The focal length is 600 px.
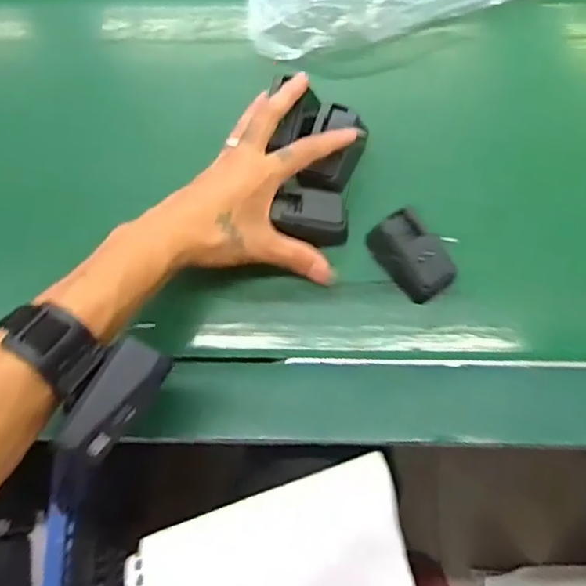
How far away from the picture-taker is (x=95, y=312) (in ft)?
1.242

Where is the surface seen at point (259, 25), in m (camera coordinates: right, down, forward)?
(-0.029, -0.242, 0.518)

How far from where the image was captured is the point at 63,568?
25.25 inches

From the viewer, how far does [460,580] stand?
3.345 feet

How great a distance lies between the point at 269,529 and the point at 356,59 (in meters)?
0.401

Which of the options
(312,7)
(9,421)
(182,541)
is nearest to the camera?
(9,421)

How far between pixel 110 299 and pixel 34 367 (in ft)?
0.190

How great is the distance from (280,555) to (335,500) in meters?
0.050

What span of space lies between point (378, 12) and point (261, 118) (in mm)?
166

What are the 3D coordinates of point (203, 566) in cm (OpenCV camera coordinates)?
(-5.6, 17.3, 42.2)

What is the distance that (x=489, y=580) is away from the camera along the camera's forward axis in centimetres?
99.7

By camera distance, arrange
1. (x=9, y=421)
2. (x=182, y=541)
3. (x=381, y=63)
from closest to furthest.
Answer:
(x=9, y=421)
(x=182, y=541)
(x=381, y=63)

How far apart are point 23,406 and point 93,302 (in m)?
0.069

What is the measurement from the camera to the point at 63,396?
35.9 centimetres

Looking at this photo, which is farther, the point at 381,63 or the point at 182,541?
the point at 381,63

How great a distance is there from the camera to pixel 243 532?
0.427 metres

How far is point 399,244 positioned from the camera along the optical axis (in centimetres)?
42.7

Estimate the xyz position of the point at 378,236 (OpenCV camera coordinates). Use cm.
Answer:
(6.3, -4.3, 43.7)

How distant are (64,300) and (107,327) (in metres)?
0.030

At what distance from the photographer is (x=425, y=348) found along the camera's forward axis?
44.4cm

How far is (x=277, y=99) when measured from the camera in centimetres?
45.1

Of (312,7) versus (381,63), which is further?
(381,63)
